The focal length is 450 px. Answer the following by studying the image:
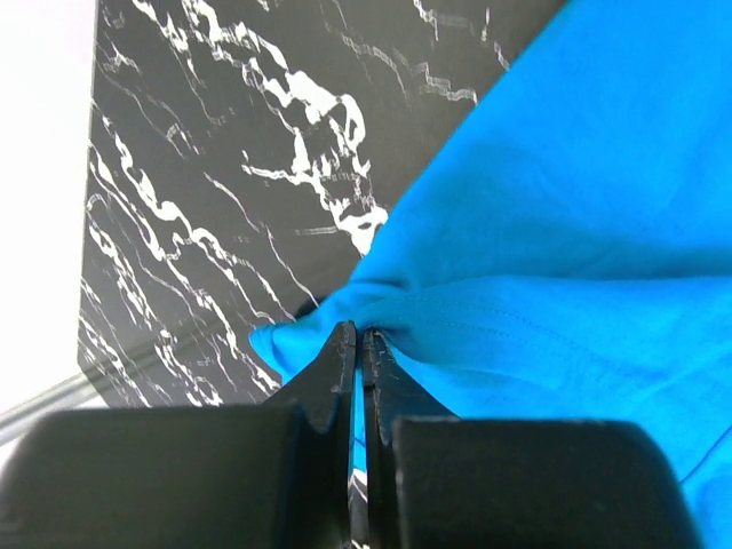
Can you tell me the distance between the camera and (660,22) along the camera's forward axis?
0.128m

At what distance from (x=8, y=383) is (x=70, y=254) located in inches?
8.30

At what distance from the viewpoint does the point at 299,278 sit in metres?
0.262

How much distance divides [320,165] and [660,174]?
0.145 meters

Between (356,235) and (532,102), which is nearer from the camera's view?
(532,102)

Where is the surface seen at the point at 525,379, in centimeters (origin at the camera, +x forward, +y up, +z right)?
(18.4, -4.2, 6.5)

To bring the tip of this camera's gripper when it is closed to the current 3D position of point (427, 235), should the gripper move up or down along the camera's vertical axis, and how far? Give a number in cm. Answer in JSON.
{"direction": "up", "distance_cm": 3.8}

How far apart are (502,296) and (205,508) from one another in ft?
0.523

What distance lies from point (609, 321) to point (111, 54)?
0.337m

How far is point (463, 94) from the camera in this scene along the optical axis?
0.556 ft

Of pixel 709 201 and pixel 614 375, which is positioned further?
pixel 614 375

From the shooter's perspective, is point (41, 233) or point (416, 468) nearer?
point (416, 468)

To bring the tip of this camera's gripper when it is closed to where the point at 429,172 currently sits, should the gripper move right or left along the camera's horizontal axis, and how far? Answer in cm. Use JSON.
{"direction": "right", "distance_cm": 2.7}

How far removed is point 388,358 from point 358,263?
11.2 centimetres

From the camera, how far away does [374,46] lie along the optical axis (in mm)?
184

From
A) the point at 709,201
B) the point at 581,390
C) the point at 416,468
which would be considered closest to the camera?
the point at 416,468

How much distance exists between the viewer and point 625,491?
0.031m

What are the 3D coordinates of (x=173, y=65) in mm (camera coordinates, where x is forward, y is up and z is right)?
(262, 127, -116)

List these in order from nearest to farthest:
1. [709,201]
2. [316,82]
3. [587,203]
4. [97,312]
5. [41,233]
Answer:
[709,201] < [587,203] < [316,82] < [41,233] < [97,312]

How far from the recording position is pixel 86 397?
0.607 metres

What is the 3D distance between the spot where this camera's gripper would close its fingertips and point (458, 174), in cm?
7.7

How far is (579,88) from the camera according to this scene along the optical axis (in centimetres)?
14.7

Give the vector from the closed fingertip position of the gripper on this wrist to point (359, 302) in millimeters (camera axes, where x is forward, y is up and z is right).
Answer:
(69, 8, -2)

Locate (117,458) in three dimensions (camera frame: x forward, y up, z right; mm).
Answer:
(32, -13, -18)

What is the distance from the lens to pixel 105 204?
37.7cm

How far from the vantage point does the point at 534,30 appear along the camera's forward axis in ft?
0.485

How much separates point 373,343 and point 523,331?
0.081 metres
